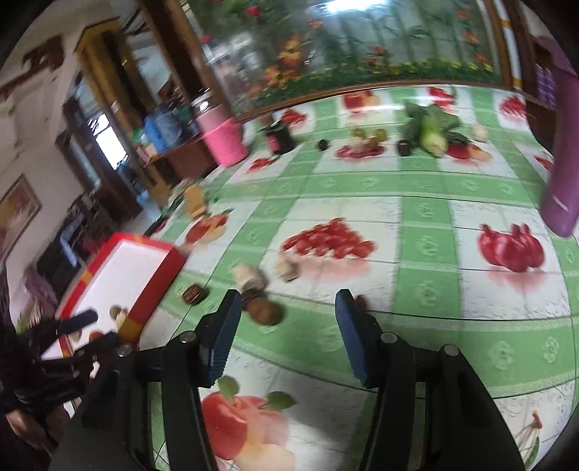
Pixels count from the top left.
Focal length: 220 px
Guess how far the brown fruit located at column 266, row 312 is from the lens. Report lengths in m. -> Roughly 0.165 m.
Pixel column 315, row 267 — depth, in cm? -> Roughly 20.1 cm.
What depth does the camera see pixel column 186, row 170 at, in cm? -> Roughly 155.4 cm.
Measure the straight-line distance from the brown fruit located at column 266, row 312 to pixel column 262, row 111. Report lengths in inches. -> Roughly 51.2 in.
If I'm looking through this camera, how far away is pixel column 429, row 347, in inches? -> Roughly 4.5 in.
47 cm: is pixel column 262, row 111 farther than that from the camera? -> Yes.
